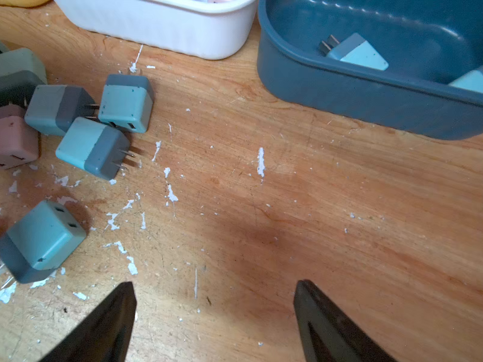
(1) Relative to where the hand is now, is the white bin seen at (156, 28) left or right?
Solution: Left.
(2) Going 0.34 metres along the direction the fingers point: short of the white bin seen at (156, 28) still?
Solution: no
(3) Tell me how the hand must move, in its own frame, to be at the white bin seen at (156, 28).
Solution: 0.060 metres left, 0.121 metres up, 0.183 metres forward.
